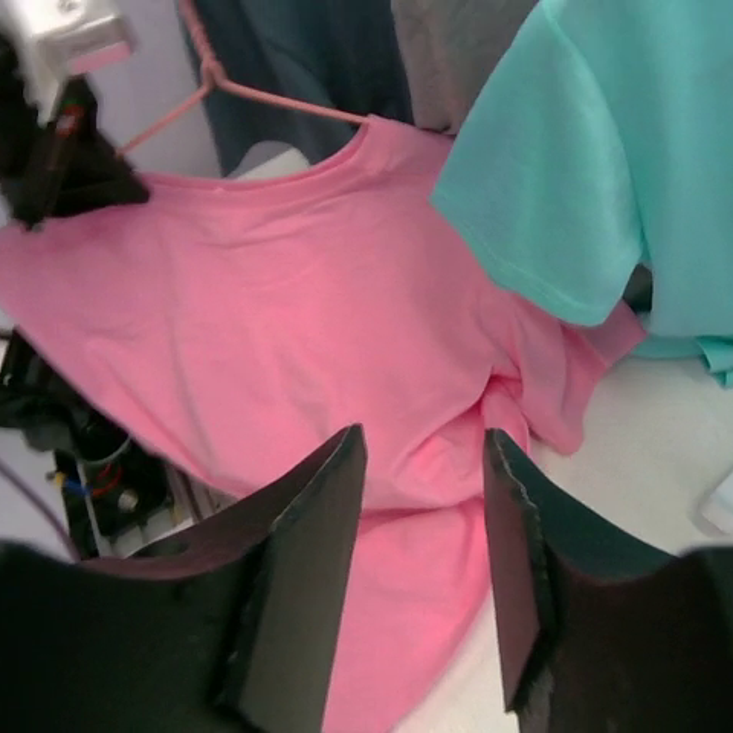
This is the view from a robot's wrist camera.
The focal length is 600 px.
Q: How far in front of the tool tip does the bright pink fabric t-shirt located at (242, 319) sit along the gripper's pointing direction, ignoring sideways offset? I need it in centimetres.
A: approximately 26.8 centimetres
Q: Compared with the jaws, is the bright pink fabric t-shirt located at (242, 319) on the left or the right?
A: left
